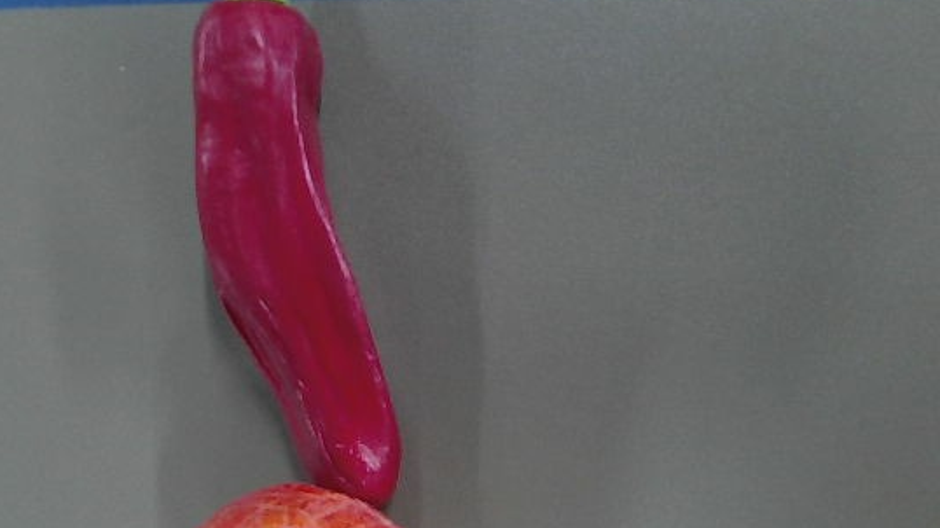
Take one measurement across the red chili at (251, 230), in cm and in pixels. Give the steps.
Physical size ≈ 3.2 cm
Endpoints: (205, 240), (330, 214)
Size in the image = sqrt((330 - 205)^2 + (240 - 214)^2) = 128 px
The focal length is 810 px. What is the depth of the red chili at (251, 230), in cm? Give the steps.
Depth = focal length * physical size / size in the image = 810 * 3.2 / 128 = 20.2 cm
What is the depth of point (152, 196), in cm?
24.2
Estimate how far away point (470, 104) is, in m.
0.23
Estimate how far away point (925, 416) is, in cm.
21.6
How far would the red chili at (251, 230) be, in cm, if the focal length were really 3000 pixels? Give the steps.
Depth = focal length * physical size / size in the image = 3000 * 3.2 / 128 = 75.0 cm
